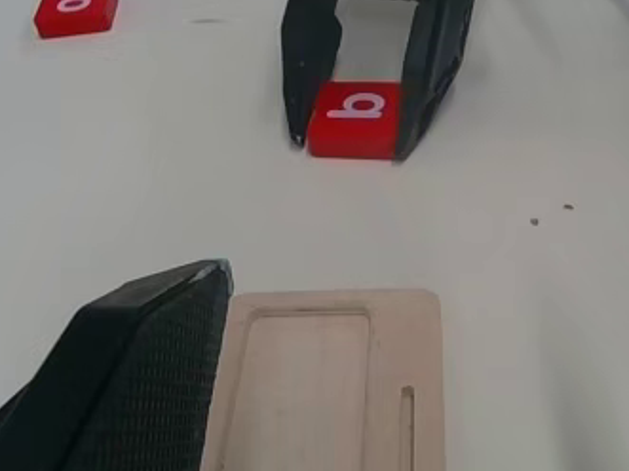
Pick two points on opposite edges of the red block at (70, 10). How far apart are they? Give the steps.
Actual size ≈ 3.5 cm
Edges: (36, 15), (117, 5)
Apparent size = √((117 − 36)² + (15 − 5)²) = 82 px
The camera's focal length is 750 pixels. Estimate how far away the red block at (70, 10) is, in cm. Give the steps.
Distance from the camera = focal length × actual size ÷ apparent size = 750 × 3.5 ÷ 82 = 32.0 cm
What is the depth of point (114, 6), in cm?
34.0
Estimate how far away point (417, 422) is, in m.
0.185
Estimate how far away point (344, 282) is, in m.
0.222
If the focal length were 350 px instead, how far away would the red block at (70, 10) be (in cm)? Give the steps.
Distance from the camera = focal length × actual size ÷ apparent size = 350 × 3.5 ÷ 82 = 14.9 cm
